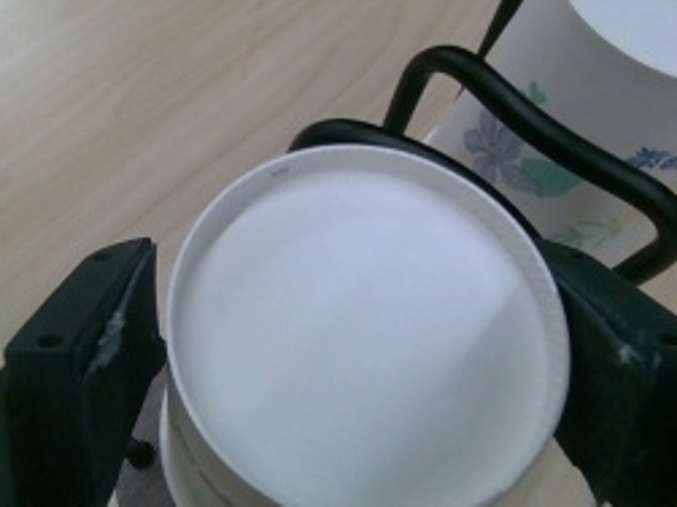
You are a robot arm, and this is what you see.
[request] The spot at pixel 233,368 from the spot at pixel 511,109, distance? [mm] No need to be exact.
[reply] Close to 75 millimetres.
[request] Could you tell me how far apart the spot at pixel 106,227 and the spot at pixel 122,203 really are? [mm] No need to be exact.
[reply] It's about 13 millimetres.
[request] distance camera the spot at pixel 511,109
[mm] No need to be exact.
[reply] 117 millimetres.
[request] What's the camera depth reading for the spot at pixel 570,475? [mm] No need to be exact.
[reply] Close to 221 millimetres.
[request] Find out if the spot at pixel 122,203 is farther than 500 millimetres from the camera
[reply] no
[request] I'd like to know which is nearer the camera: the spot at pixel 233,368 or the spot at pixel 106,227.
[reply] Pretty sure it's the spot at pixel 233,368.
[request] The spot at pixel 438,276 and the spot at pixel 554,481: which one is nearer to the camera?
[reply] The spot at pixel 438,276 sits closer.
